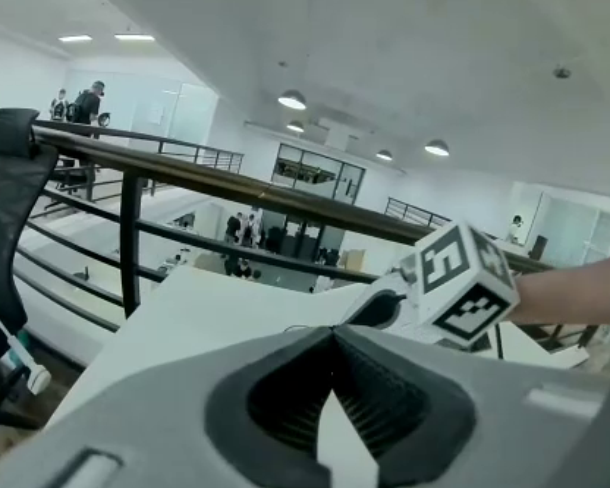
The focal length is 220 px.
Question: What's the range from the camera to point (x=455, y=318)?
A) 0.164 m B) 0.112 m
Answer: A

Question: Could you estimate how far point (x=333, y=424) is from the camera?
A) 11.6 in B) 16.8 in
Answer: A

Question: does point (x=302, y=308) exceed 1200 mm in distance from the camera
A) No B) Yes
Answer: A

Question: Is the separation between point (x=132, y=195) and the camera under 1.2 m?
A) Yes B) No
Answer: A

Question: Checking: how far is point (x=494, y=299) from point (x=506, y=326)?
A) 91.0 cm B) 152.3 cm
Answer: A

